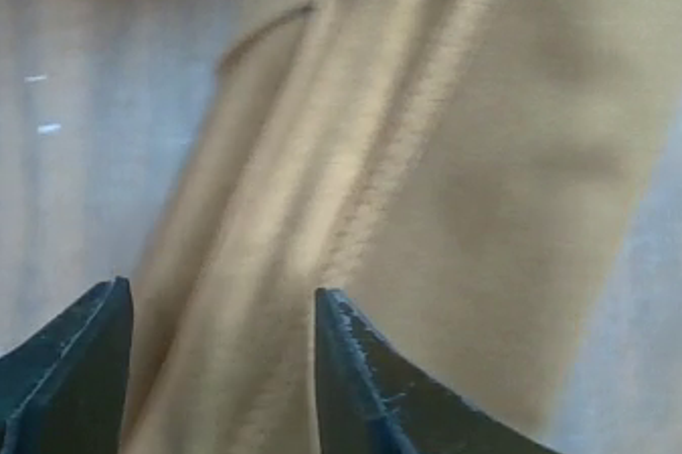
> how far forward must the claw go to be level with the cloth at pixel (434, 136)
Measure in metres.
roughly 0.039 m
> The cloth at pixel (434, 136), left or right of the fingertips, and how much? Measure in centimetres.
right by 4.5 cm
